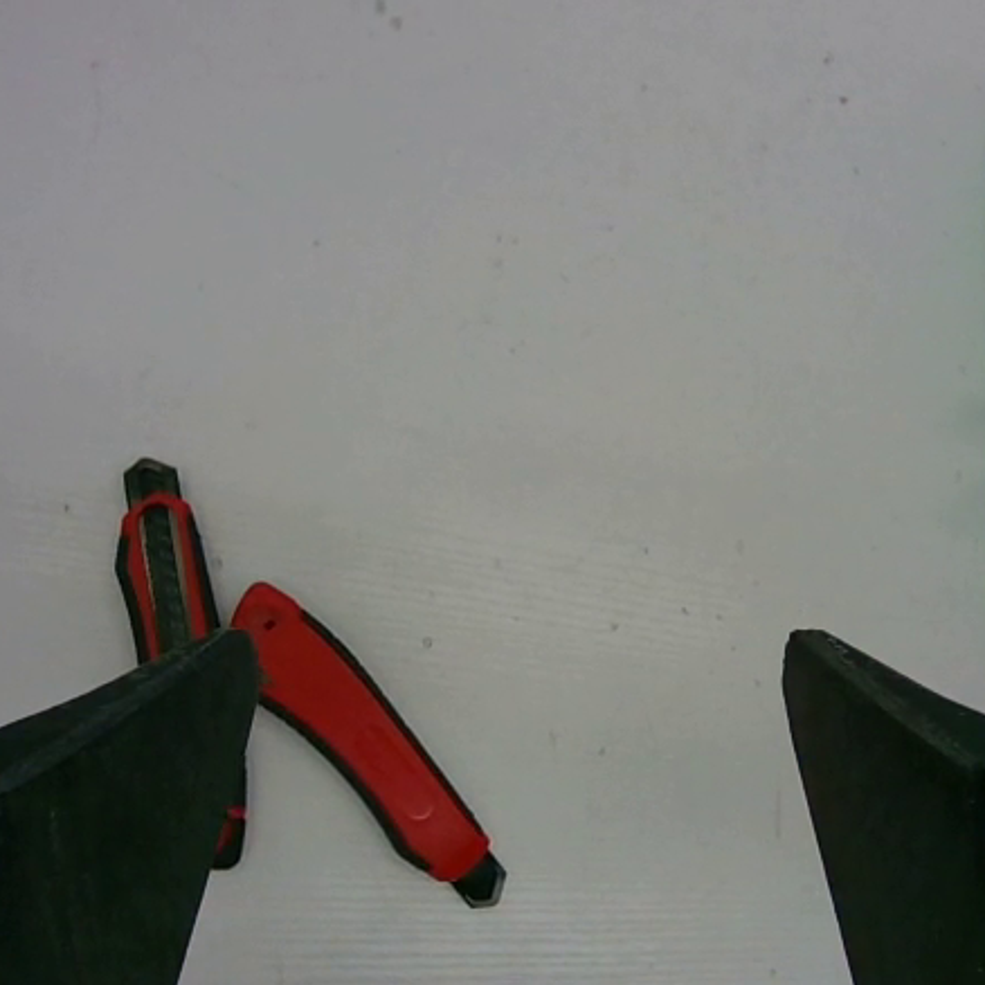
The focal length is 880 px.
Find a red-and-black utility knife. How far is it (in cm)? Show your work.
Location: (318, 687)
Endpoints: (241, 605), (501, 892)
Span in the image = √((501 - 241)² + (892 - 605)²) = 387 px
Real span ≈ 15.6 cm
Depth = focal length · real span / span in the image = 880 · 15.6 / 387 = 35.5 cm
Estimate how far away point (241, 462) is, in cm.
36.7
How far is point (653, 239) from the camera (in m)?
0.448
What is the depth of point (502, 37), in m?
0.446
